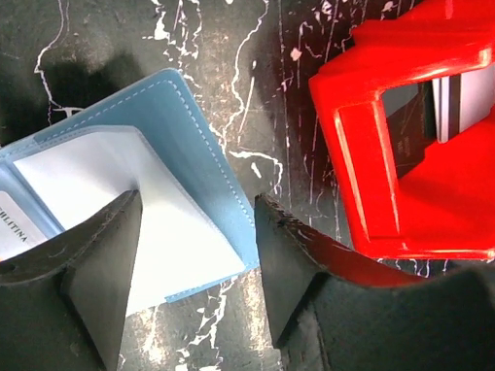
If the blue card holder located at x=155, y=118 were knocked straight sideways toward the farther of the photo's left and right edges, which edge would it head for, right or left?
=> right
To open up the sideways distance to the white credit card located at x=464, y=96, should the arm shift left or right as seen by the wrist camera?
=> left
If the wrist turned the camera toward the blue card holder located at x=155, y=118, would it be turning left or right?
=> left
